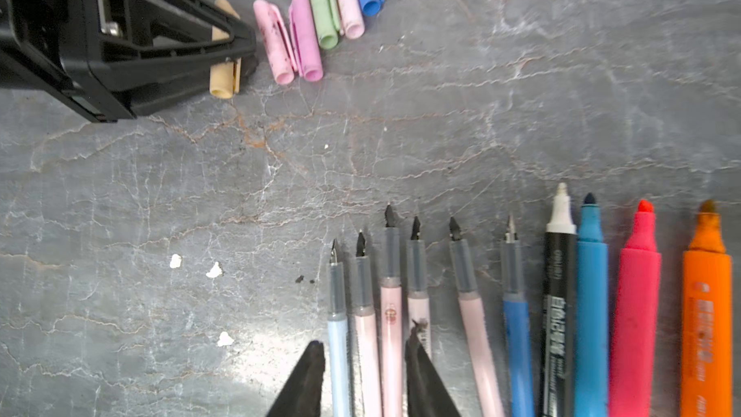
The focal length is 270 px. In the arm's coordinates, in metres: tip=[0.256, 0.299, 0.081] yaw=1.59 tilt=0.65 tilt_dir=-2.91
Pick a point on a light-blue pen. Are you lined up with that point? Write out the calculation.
Light-blue pen: pixel (339, 365)
Spot straight below the gripper: (377, 317)
Offset right in the picture ~ -0.021 m
Offset up in the picture ~ -0.025 m
Picture right, in the arm's axes = (cos(yaw), sin(yaw)) = (cos(1.59), sin(1.59)) = (-0.019, 1.000)
Picture up, in the arm's axes = (-sin(yaw), cos(yaw)) = (-1.000, -0.019)
Move = offset right * picture right + offset up * picture up = -0.021 * (-0.019, 1.000) + (-0.025) * (-1.000, -0.019) = (0.025, -0.021) m
Target = tip + move = (0.256, 0.299) + (0.025, -0.021) = (0.281, 0.278) m
Distance to move = sqrt(0.025**2 + (-0.021)**2) = 0.033 m
Lined up (within 0.02 m)? 0.033 >= 0.02, so no
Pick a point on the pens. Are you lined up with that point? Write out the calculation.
Pens: pixel (591, 324)
Spot straight below the gripper: (377, 317)
Offset right in the picture ~ 0.108 m
Offset up in the picture ~ 0.001 m
Picture right, in the arm's axes = (cos(yaw), sin(yaw)) = (cos(1.59), sin(1.59)) = (-0.019, 1.000)
Picture up, in the arm's axes = (-sin(yaw), cos(yaw)) = (-1.000, -0.019)
Move = offset right * picture right + offset up * picture up = 0.108 * (-0.019, 1.000) + 0.001 * (-1.000, -0.019) = (-0.003, 0.108) m
Target = tip + move = (0.256, 0.299) + (-0.003, 0.108) = (0.253, 0.407) m
Distance to move = sqrt((-0.003)**2 + 0.108**2) = 0.108 m
Lined up (within 0.02 m)? 0.108 >= 0.02, so no
